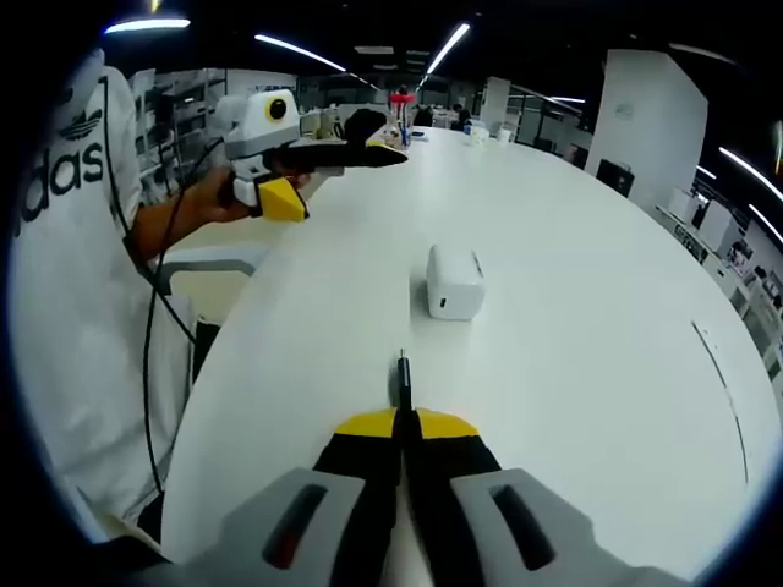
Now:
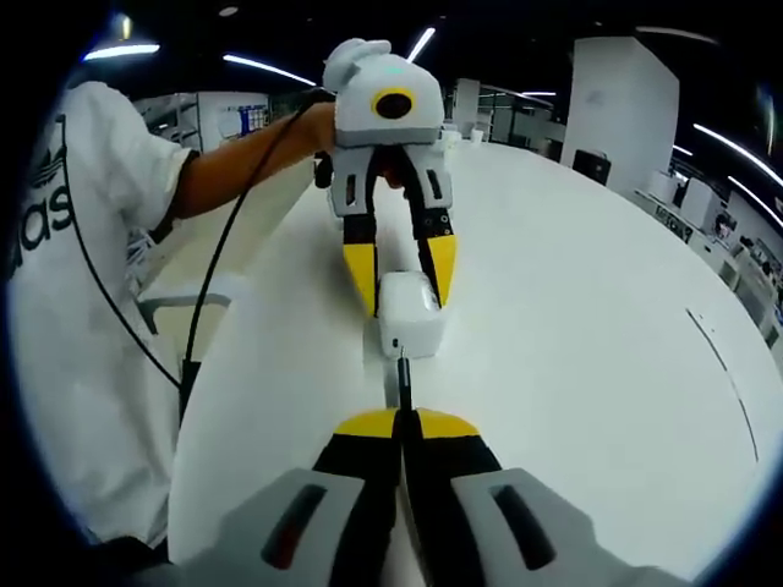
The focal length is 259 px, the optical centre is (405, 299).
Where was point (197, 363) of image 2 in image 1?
[214, 328]
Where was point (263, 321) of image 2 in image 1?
[291, 283]
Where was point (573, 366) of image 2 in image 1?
[574, 353]
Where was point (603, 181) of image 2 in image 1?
[625, 193]
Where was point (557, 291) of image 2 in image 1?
[566, 286]
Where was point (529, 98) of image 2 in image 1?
[558, 103]
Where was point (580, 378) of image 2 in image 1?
[580, 365]
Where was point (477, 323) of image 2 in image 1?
[490, 304]
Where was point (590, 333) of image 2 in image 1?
[593, 327]
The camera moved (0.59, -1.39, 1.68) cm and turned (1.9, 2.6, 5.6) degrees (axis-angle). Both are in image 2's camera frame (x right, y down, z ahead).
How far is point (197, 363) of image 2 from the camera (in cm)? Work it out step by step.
Same point in image 1: (214, 328)
Lens distortion: too large to triangulate
Estimated depth ≈ 26.5 cm
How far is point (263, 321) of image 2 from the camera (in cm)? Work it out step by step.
Same point in image 1: (291, 283)
Lens distortion: too large to triangulate
Estimated depth ≈ 18.0 cm
